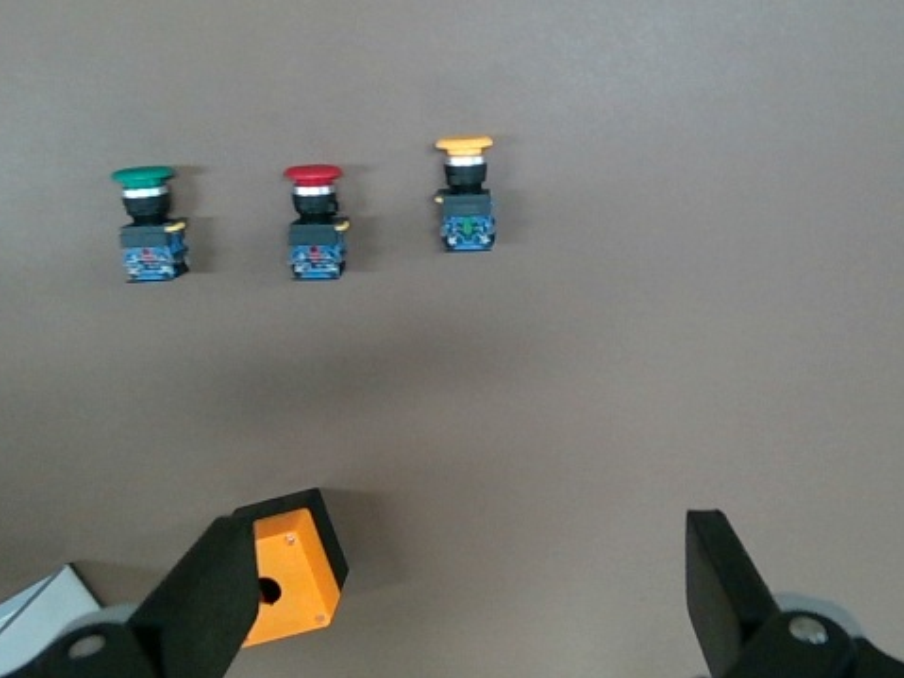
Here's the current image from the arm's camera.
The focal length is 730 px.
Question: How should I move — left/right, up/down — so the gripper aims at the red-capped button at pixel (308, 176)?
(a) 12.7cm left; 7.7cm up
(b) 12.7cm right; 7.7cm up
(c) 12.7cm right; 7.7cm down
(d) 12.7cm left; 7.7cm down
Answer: (a)

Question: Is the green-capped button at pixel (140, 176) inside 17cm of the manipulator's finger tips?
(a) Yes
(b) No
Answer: (b)

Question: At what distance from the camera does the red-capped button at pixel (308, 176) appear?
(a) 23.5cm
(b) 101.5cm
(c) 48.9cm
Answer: (c)

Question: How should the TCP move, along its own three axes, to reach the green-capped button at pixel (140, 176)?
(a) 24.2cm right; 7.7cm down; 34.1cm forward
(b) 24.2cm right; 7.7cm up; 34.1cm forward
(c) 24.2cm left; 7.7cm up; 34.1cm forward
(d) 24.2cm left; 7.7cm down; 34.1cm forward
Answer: (c)

